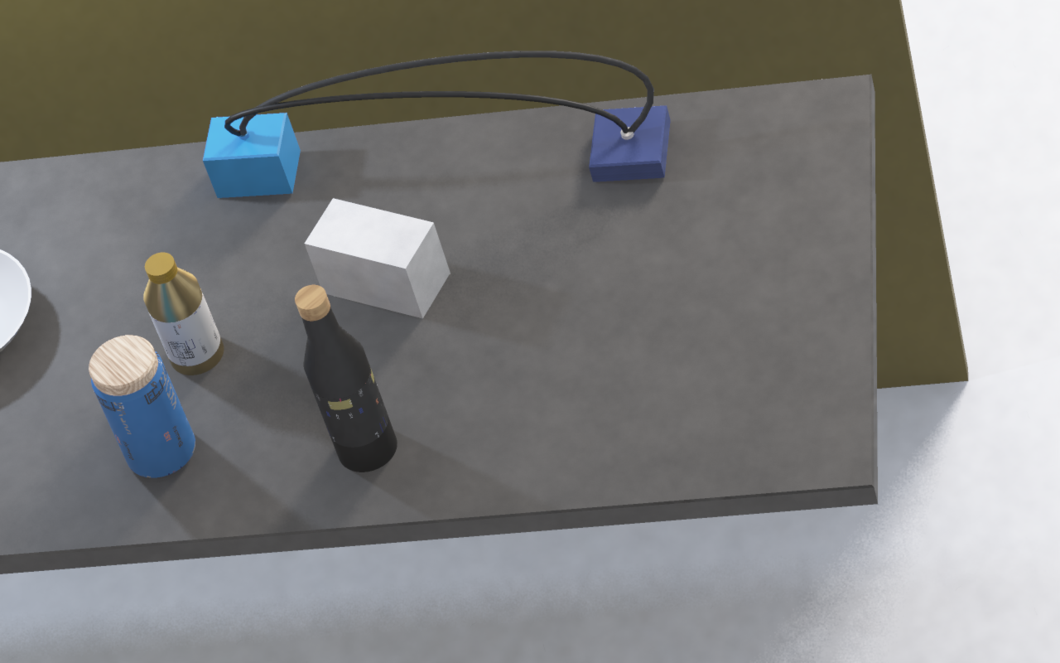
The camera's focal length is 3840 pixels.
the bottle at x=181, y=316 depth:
12 feet
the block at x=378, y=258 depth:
12 feet
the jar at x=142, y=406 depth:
12 feet
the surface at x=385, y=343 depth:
13 feet
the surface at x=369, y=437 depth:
12 feet
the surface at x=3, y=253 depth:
13 feet
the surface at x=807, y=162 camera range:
13 feet
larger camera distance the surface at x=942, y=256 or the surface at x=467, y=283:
the surface at x=942, y=256
